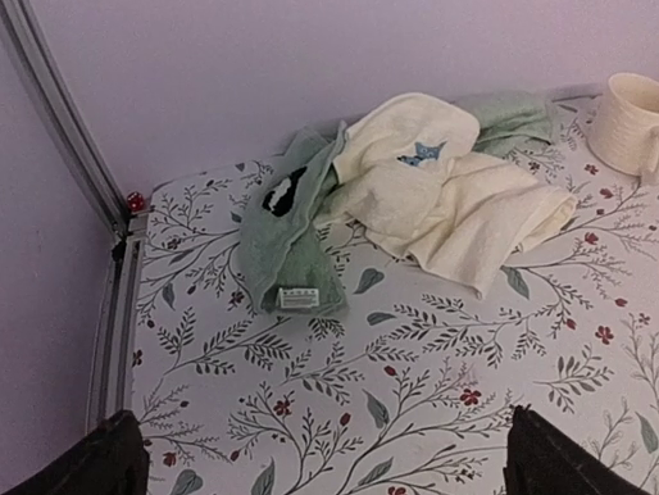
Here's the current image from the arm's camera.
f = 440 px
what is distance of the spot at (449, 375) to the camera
Close to 311 millimetres.
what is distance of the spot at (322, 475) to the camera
Close to 276 millimetres.
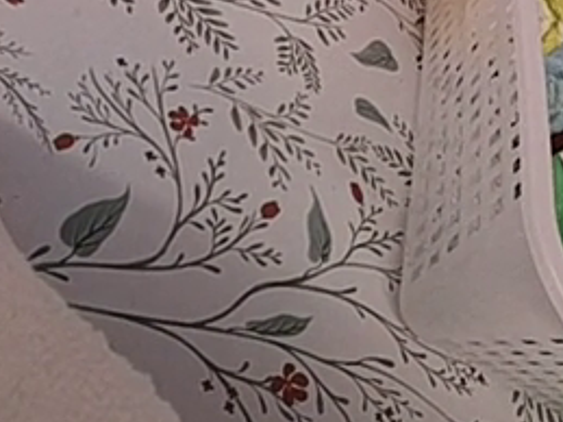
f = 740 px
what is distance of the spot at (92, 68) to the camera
Close to 264 millimetres.
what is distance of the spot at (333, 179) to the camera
Close to 315 millimetres.
